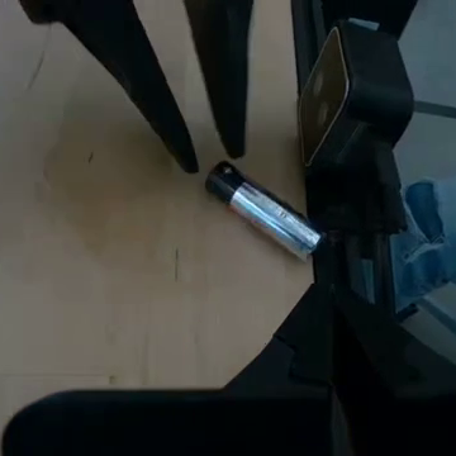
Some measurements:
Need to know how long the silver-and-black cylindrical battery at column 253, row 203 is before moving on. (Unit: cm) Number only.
5.2

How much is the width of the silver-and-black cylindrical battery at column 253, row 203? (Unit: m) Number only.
0.013

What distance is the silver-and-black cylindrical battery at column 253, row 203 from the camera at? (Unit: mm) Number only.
158

